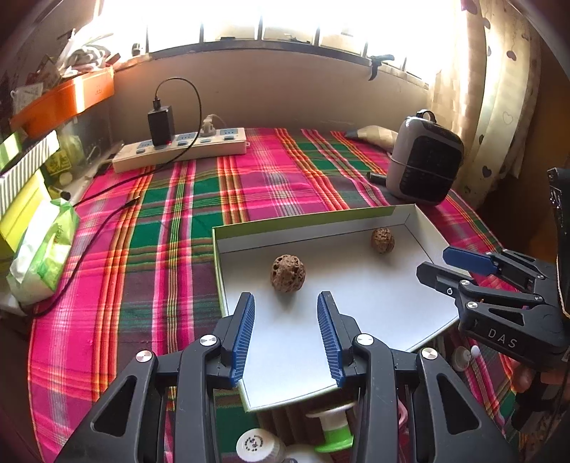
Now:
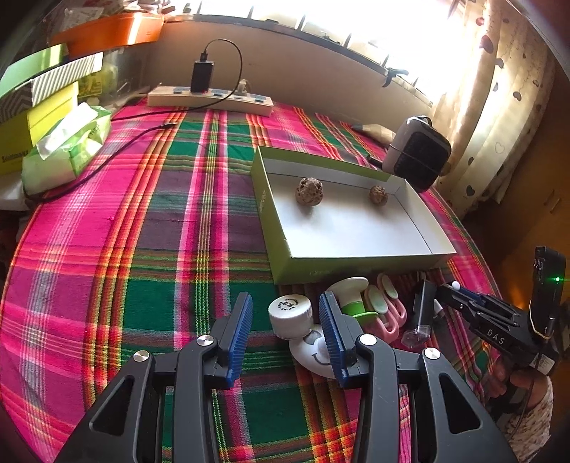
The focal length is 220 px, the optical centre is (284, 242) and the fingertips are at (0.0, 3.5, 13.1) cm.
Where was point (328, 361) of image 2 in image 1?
out of view
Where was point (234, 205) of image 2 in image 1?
[200, 313]
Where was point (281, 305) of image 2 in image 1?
[247, 442]
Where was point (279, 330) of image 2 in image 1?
out of view
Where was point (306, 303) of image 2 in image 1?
[270, 444]
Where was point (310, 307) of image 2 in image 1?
[275, 447]
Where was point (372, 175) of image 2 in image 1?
[371, 214]
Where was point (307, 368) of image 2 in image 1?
out of view
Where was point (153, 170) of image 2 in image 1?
[117, 274]
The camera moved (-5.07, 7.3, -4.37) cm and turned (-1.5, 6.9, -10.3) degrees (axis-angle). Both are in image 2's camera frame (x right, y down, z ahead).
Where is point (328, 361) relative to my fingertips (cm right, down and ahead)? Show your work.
Same point in image 1: out of view, so can't triangulate
Depth by eye ≈ 11.4 cm
Right of the camera ≈ 2.6 cm
Down from the camera ≈ 7.0 cm
From the fingertips = (right, down, depth) − fingertips = (2.6, 7.0, 11.4) − (0.0, 3.5, 13.1) = (2.6, 3.5, -1.7) cm
Between the fingers? no
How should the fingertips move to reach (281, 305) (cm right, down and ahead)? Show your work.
Same point in image 1: (247, 442)
Lens distortion: too large to triangulate
Depth by eye ≈ 13.0 cm
Right of the camera = (x − centre x) × depth ÷ focal length = (281 − 284) × 13.0 ÷ 220 = -0.2 cm
Down from the camera = (y − centre y) × depth ÷ focal length = (305 − 242) × 13.0 ÷ 220 = 3.7 cm
From the fingertips = (right, down, depth) − fingertips = (-0.2, 3.7, 13.0) − (0.0, 3.5, 13.1) = (-0.2, 0.2, -0.1) cm
Between the fingers? yes
